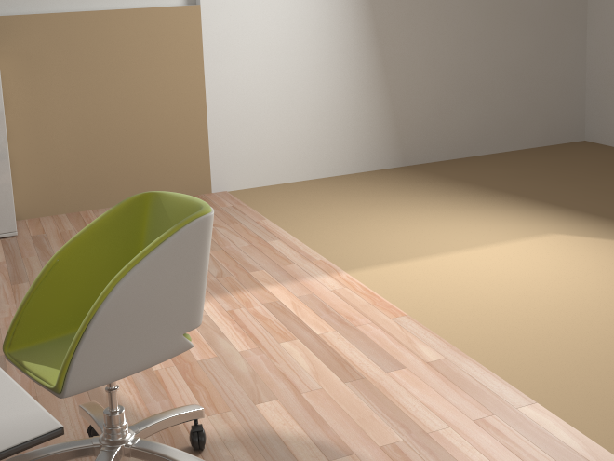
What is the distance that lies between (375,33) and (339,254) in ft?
7.28

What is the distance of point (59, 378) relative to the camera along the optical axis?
2.08 metres

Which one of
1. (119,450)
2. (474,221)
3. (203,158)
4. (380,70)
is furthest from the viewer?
(380,70)

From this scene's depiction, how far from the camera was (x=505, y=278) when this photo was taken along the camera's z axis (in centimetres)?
396

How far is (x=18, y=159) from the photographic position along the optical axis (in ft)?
16.8

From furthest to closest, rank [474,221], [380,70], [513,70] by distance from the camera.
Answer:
[513,70] > [380,70] > [474,221]

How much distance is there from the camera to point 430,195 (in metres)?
5.47

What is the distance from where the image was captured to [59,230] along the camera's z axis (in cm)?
499

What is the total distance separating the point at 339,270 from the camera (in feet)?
13.6

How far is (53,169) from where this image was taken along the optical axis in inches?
206

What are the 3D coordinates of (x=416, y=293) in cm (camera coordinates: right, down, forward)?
(50, 28, 382)

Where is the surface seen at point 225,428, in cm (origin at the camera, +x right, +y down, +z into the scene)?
(-27, 64, 277)

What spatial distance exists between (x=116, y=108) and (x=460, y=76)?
2.68m

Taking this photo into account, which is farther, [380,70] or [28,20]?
[380,70]

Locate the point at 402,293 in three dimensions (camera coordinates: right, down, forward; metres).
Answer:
(0.43, 0.28, 3.83)

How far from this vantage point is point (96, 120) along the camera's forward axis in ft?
17.3

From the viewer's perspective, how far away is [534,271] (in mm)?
4045

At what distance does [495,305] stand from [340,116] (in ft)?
8.67

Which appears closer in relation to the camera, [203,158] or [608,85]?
[203,158]

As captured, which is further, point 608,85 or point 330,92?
point 608,85

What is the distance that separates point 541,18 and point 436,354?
4144 millimetres

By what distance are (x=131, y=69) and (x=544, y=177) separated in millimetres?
2951

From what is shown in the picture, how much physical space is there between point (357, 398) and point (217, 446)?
0.54 meters
